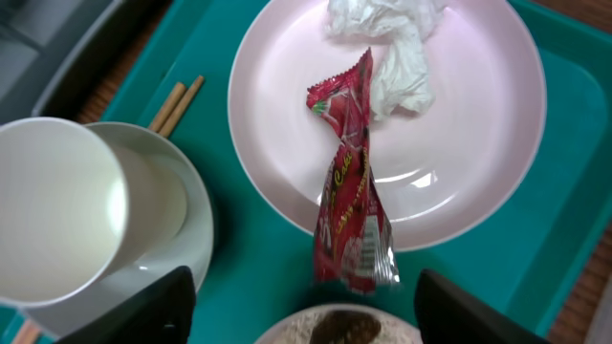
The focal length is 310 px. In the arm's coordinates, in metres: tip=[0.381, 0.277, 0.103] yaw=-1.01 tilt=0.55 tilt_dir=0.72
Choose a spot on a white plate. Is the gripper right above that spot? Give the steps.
White plate: at (62, 318)
Where the gripper would land: (313, 258)
Offset right in the image ≈ -0.136 m
Offset up in the image ≈ -0.038 m
Image right, in the arm's axes = (cos(yaw), sin(yaw)) = (cos(-1.01), sin(-1.01)) = (0.532, -0.847)
Image up, in the arm's axes = (-sin(yaw), cos(yaw)) = (0.847, 0.532)
Move = offset right × image right + offset up × image up = -0.136 × (0.532, -0.847) + (-0.038) × (0.847, 0.532) = (-0.105, 0.095) m
Target = tip + move = (0.381, 0.277) + (-0.105, 0.095) = (0.276, 0.372) m
Distance to move = √((-0.105)² + 0.095²) = 0.142 m
Lined up (within 0.02 m)? 0.142 ≥ 0.02, so no
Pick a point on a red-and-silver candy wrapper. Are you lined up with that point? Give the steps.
Red-and-silver candy wrapper: at (354, 240)
Where the gripper would land: (313, 258)
Offset right in the image ≈ 0.019 m
Offset up in the image ≈ 0.008 m
Image right, in the arm's axes = (cos(yaw), sin(yaw)) = (cos(-1.01), sin(-1.01)) = (0.532, -0.847)
Image up, in the arm's axes = (-sin(yaw), cos(yaw)) = (0.847, 0.532)
Move = offset right × image right + offset up × image up = 0.019 × (0.532, -0.847) + 0.008 × (0.847, 0.532) = (0.017, -0.012) m
Target = tip + move = (0.381, 0.277) + (0.017, -0.012) = (0.398, 0.265) m
Distance to move = √(0.017² + (-0.012)²) = 0.021 m
Lined up (within 0.02 m)? 0.021 ≥ 0.02, so no
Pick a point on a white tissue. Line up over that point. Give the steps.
White tissue: at (404, 19)
Where the gripper would land: (313, 258)
Offset right in the image ≈ 0.055 m
Offset up in the image ≈ 0.142 m
Image right, in the arm's axes = (cos(yaw), sin(yaw)) = (cos(-1.01), sin(-1.01)) = (0.532, -0.847)
Image up, in the arm's axes = (-sin(yaw), cos(yaw)) = (0.847, 0.532)
Move = offset right × image right + offset up × image up = 0.055 × (0.532, -0.847) + 0.142 × (0.847, 0.532) = (0.150, 0.029) m
Target = tip + move = (0.381, 0.277) + (0.150, 0.029) = (0.531, 0.306) m
Distance to move = √(0.150² + 0.029²) = 0.153 m
Lined up before moving (within 0.02 m)? 0.153 ≥ 0.02, so no
